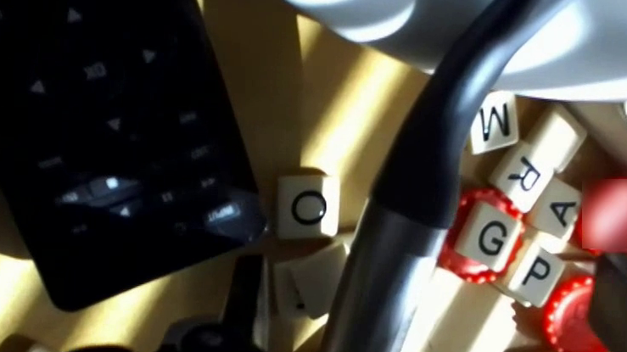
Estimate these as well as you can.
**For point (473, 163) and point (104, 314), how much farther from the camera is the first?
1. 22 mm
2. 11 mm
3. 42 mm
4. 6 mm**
3

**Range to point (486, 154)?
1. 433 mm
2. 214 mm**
2

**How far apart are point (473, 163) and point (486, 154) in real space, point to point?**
6 mm.

